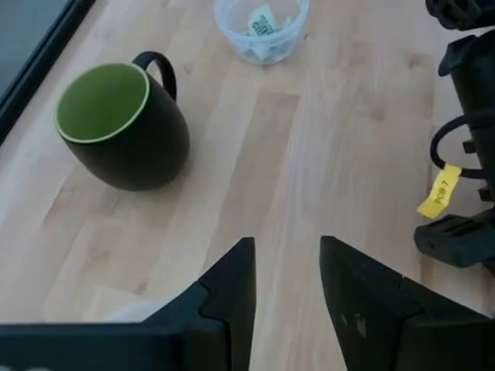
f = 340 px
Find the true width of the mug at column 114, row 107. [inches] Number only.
3.7
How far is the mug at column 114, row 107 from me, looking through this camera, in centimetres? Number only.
30.4
